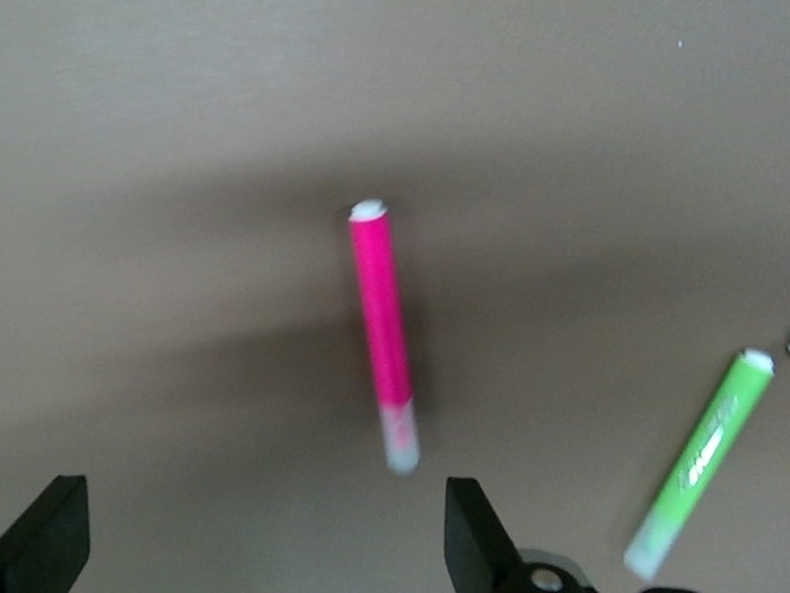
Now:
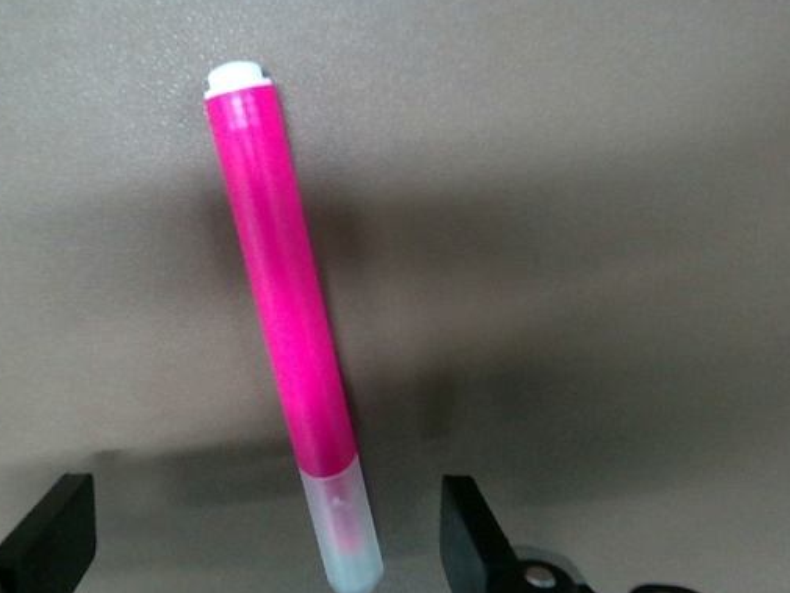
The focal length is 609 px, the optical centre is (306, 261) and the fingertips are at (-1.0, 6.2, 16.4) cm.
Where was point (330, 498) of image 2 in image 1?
[395, 420]
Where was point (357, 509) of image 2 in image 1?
[408, 426]
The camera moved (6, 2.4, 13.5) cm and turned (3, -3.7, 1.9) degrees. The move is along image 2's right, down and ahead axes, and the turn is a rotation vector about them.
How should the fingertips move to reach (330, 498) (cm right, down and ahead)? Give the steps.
Match in image 1: (395, 420)
Lens distortion: small
Corrected for the turn = (395, 420) rotated by (-3, 3.7, -1.9) degrees = (443, 453)
Disparity in x = 443 - 330 = 113 px
Pixels from centre = 443 - 306 = 137 px
Depth = (focal length * move right - pixels from centre * move ahead) / disparity = (609 * 6 - 137 * 13.5) / 113 = (3654 - 1849.5) / 113 = 1804.5 / 113 = 16.0 cm
Right of the camera = (x - centre x) * depth / focal length = (330 - 306) * 16.0 / 609 = 0.6 cm
Down from the camera = (y - centre y) * depth / focal length = (498 - 261) * 16.0 / 609 = 6.2 cm
From the fingertips = (right, down, depth) - fingertips = (0.6, 6.2, 16.0) - (-1.0, 6.2, 16.4) = (1.6, 0.0, -0.4) cm
Would the fingertips close on that exact spot? yes
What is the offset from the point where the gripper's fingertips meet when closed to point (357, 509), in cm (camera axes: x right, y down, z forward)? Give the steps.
Match in image 1: (408, 426)
Lens distortion: small
Corrected for the turn = (408, 426) rotated by (-3, 3.7, -1.9) degrees = (457, 459)
Disparity in x = 457 - 357 = 100 px
Pixels from centre = 457 - 306 = 151 px
Depth = (focal length * move right - pixels from centre * move ahead) / disparity = (609 * 6 - 151 * 13.5) / 100 = (3654 - 2038.5) / 100 = 1615.5 / 100 = 16.2 cm
Right of the camera = (x - centre x) * depth / focal length = (357 - 306) * 16.2 / 609 = 1.4 cm
Down from the camera = (y - centre y) * depth / focal length = (509 - 261) * 16.2 / 609 = 6.6 cm
From the fingertips = (right, down, depth) - fingertips = (1.4, 6.6, 16.2) - (-1.0, 6.2, 16.4) = (2.4, 0.4, -0.2) cm
Would the fingertips close on that exact spot? maybe
